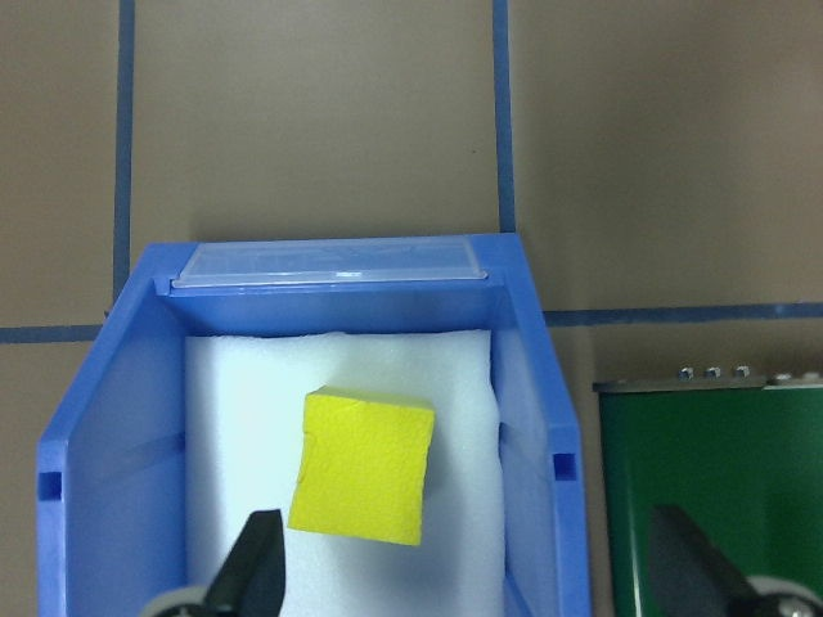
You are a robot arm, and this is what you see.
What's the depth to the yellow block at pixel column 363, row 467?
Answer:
~26.5 centimeters
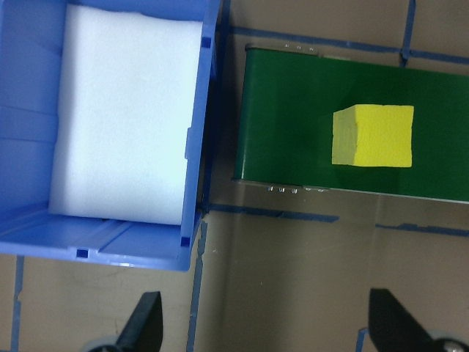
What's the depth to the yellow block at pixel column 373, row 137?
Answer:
~32.1 centimeters
